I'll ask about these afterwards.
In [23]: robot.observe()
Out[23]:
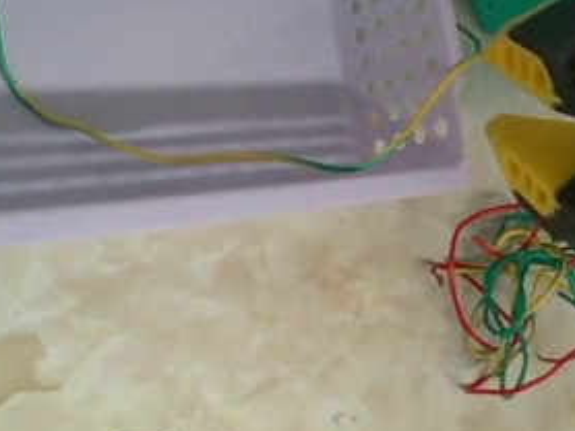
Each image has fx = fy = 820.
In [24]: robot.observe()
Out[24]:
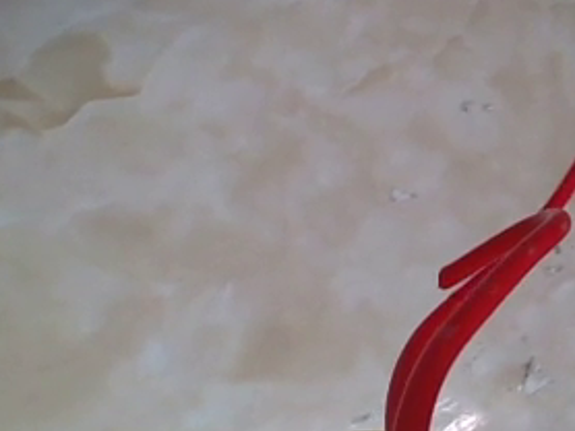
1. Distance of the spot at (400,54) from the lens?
~0.321 metres
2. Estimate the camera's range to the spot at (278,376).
~0.293 metres
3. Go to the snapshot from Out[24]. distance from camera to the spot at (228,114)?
~0.294 metres
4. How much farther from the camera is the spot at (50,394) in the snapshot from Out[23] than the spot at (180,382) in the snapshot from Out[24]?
0.057 metres
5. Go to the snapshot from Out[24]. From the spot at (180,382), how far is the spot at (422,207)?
~0.113 metres
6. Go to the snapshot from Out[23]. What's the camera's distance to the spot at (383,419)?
~0.412 metres
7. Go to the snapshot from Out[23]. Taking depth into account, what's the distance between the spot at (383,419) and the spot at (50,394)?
~0.163 metres
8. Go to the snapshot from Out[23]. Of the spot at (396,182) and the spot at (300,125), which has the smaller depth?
the spot at (396,182)
